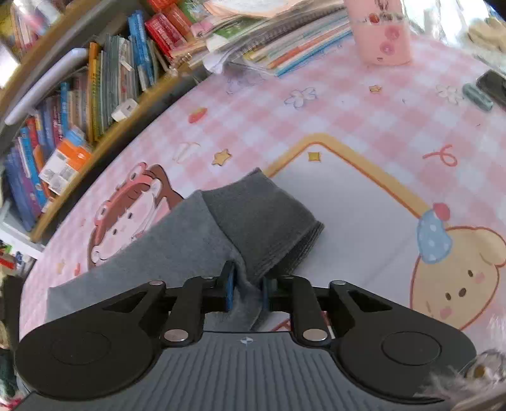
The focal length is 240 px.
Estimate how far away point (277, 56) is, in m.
0.299
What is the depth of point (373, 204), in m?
0.163
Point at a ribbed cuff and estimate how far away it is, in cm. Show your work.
Position in the image: (265, 227)
Edges: (230, 241), (299, 201)
Size in the image = sqrt((299 - 230)**2 + (241 - 201)**2) = 80 px
Actual size ~ 5.4 cm
Depth = focal length * actual size / size in the image = 240 * 5.4 / 80 = 16.2 cm
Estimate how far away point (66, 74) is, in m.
0.336
